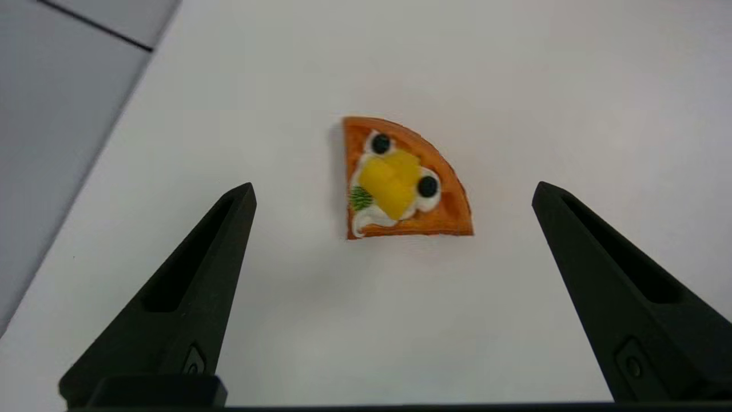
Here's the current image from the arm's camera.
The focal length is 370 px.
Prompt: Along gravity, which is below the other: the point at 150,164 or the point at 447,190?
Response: the point at 150,164

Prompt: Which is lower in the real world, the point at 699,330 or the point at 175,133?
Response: the point at 175,133

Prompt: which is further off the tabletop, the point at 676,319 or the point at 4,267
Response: the point at 676,319

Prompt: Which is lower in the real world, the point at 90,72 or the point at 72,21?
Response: the point at 90,72

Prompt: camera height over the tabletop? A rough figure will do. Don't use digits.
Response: twenty-eight centimetres

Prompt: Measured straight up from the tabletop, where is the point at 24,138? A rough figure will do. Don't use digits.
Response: six centimetres

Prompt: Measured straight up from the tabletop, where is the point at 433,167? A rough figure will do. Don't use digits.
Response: four centimetres

